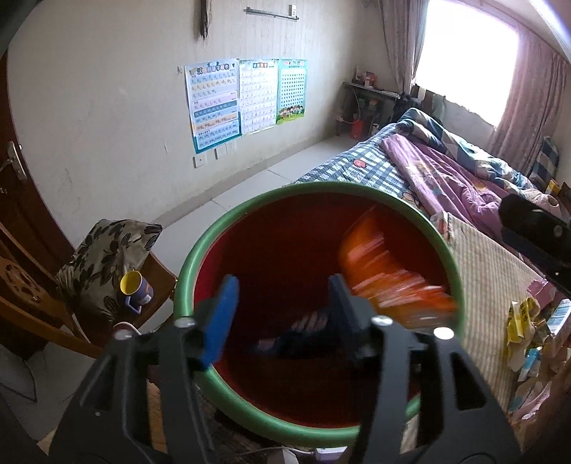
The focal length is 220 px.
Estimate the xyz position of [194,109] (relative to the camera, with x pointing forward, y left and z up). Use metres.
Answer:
(1.099, 0.533, 0.679)

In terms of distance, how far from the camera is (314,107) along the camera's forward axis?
201.1cm

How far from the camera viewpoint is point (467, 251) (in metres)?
0.25

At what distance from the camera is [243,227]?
214mm

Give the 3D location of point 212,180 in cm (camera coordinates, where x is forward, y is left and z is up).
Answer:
(151.3, 52.5, 31.3)

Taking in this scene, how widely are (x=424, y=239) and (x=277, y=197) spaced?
0.527 feet

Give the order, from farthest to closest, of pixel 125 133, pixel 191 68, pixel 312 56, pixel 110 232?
pixel 312 56 → pixel 191 68 → pixel 125 133 → pixel 110 232

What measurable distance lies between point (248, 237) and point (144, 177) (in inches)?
46.57

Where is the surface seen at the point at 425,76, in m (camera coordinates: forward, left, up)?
(1.756, -1.666, 1.747)

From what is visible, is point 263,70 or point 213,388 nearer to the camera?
point 213,388

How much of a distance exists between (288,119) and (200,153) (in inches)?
35.61

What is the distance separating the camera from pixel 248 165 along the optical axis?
172.4 centimetres

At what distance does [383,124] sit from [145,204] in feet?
8.70

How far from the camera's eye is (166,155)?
1117mm

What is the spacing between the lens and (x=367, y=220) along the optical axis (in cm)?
23.2

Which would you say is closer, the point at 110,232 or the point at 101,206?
the point at 110,232

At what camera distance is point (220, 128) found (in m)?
1.33

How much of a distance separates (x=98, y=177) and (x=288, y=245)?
3.817ft

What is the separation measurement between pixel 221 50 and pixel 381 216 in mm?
1367

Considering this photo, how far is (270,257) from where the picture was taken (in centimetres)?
24.4

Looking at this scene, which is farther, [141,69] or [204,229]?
[204,229]

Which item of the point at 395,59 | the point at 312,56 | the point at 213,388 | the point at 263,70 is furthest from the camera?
the point at 395,59

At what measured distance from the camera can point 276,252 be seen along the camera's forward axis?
0.25m
